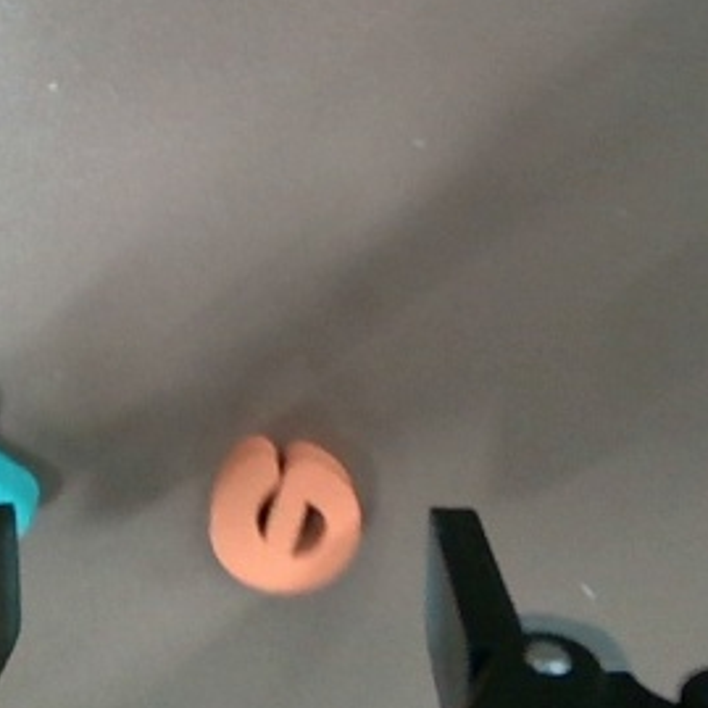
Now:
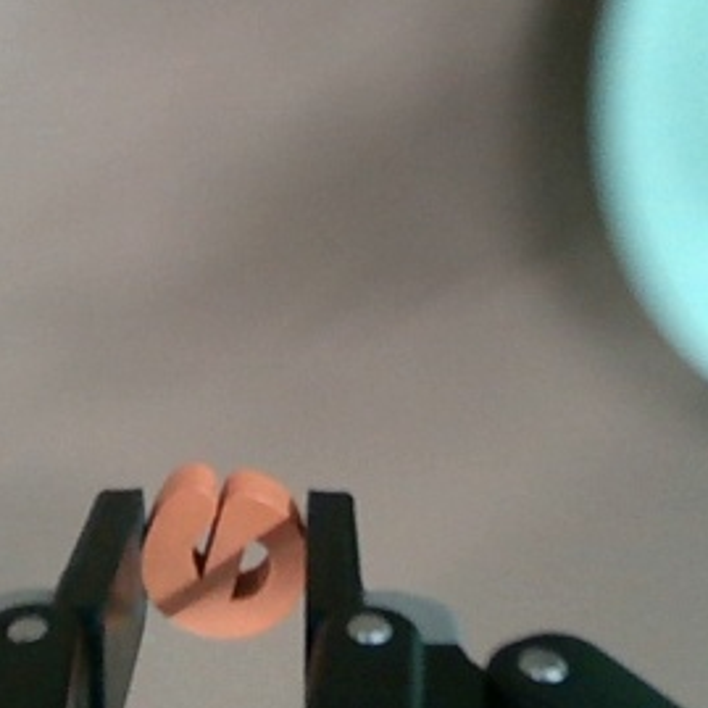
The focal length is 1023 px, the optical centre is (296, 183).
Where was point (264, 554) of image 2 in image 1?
moved
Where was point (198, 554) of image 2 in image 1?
moved
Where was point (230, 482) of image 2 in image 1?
moved
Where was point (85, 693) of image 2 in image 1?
on the gripper
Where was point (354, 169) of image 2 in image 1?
out of view
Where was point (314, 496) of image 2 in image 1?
on the gripper
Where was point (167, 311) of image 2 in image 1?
[655, 82]
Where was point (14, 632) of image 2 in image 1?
on the gripper
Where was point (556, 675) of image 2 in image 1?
on the gripper
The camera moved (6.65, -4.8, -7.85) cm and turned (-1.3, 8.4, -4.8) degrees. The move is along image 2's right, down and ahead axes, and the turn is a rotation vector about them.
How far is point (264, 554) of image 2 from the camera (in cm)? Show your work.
Match in image 1: it moved, so can't triangulate
Depth ≈ 15.7 cm
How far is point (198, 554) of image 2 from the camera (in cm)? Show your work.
Match in image 1: it moved, so can't triangulate
Depth ≈ 15.4 cm
